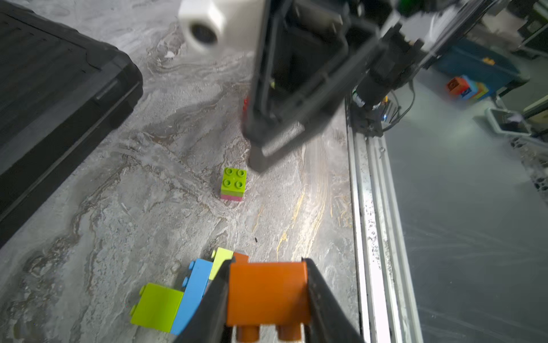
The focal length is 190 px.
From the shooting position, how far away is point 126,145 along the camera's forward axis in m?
0.29

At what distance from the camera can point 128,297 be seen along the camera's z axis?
211 millimetres

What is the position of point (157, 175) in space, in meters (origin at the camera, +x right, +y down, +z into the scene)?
(-0.163, 0.018, 0.277)

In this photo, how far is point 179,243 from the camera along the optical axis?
24.5cm

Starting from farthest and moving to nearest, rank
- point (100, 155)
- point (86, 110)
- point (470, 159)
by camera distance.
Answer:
point (470, 159)
point (100, 155)
point (86, 110)

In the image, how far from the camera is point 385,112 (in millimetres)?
448

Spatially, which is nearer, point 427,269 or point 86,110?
point 86,110

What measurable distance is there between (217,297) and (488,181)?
0.65 metres

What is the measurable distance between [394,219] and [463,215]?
0.551 ft

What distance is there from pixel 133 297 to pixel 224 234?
0.11 metres

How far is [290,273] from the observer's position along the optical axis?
0.255 ft

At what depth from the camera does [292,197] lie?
0.31 metres

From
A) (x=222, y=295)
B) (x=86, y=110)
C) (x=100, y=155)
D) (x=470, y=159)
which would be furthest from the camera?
(x=470, y=159)

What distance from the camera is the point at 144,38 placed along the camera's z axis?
39.5 centimetres

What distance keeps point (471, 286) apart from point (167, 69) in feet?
2.09

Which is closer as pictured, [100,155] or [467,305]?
[100,155]

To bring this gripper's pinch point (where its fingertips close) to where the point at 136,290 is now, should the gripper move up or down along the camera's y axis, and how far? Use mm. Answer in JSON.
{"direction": "down", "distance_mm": 85}

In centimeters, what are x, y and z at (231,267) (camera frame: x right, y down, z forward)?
(-1.6, 4.0, 7.8)

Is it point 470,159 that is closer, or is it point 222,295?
point 222,295

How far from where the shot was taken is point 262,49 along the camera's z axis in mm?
104

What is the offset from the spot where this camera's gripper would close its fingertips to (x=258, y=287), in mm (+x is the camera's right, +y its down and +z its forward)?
(-5, -4, -20)

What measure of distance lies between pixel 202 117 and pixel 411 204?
41.3cm

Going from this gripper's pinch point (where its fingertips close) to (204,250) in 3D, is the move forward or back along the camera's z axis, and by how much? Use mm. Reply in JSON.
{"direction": "forward", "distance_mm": 154}

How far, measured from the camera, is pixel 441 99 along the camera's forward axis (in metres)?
0.56

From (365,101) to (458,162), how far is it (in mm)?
272

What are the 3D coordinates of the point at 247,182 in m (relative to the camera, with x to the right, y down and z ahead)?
(-0.036, 0.030, 0.305)

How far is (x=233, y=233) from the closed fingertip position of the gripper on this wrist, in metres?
0.18
